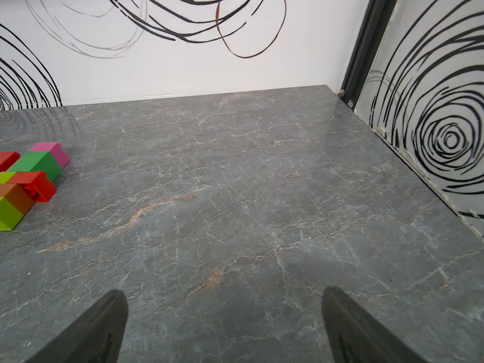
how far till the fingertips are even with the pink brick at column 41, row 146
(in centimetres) 21.2 centimetres
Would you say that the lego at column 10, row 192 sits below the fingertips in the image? no
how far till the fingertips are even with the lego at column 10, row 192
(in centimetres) 13.6 centimetres
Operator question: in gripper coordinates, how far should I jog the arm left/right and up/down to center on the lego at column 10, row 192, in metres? left by 0.238 metres, then down by 0.027 metres
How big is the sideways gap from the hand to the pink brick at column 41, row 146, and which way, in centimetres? left by 25.4 centimetres
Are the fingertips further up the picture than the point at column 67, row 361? yes
